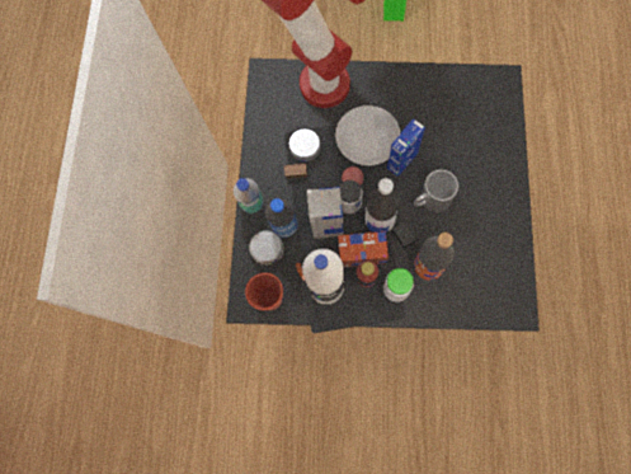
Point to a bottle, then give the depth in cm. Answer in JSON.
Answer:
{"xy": [381, 209], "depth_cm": 131.7}

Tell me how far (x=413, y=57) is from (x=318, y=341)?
1367 millimetres

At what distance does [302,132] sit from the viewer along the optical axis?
1569mm

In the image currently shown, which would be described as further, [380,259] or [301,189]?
[301,189]

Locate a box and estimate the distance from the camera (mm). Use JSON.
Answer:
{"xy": [405, 148], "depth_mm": 1402}

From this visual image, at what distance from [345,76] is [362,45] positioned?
1163 mm

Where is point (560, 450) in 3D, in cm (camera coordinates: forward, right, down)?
(217.5, 93.7, 81.6)

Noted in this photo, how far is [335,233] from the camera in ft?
4.90

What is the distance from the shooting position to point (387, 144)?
5.159 feet

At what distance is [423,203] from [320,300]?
1.228ft

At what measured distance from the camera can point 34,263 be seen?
8.159 ft

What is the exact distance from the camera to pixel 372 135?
159.0cm

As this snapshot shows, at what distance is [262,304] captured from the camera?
4.884 ft

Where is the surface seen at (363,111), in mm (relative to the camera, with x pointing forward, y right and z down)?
(1575, 133, -348)

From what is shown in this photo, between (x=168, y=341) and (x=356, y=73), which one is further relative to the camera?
(x=168, y=341)

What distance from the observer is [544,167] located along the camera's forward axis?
8.091ft

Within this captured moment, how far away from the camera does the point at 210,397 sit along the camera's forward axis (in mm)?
2306

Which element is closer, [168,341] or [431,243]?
[431,243]

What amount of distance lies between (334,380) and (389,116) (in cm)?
116.6
